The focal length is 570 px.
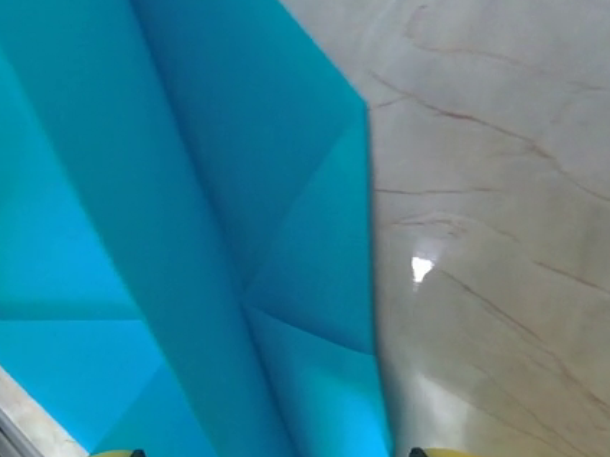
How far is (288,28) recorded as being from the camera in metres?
0.100

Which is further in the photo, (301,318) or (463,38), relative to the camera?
(301,318)

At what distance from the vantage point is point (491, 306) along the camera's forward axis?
8.8cm

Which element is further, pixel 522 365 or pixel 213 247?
pixel 213 247

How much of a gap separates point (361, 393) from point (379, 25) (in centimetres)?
6.6

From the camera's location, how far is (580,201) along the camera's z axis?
0.077 meters

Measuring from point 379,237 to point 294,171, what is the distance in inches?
0.80

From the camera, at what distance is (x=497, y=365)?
0.090 m

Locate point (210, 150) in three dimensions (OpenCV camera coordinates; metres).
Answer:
(-0.019, -0.016, 0.116)

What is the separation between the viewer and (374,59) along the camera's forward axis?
0.092 m

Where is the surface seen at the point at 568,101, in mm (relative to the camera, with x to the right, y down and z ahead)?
(33, -16, 75)

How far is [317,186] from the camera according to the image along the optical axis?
10.4 cm

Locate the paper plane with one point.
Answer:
(174, 206)

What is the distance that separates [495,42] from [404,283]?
0.132ft

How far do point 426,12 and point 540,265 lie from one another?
0.131 feet

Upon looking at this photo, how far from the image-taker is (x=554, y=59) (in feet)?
0.246

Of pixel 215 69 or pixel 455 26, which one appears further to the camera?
pixel 215 69

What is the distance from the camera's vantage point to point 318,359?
0.373 feet
